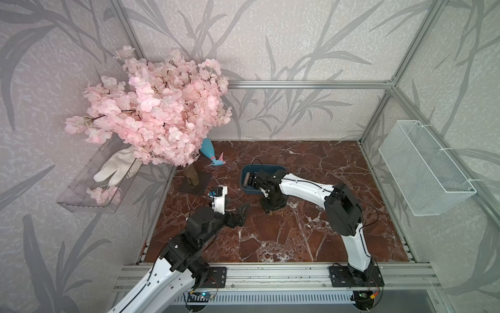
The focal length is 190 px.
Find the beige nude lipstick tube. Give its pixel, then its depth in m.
(245, 184), 1.010 m
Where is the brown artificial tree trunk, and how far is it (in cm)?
(190, 172), 92.1 cm
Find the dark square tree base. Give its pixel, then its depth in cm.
(185, 186), 100.8 cm
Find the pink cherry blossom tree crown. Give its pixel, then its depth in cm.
(161, 121), 59.9 cm
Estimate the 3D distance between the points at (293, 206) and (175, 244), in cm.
57.9
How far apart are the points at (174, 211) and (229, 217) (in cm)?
45.0
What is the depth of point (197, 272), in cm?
63.5
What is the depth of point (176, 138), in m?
0.550
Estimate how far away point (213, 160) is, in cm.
110.7
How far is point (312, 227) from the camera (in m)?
0.882
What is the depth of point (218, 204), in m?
0.640
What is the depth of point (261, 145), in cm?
121.3
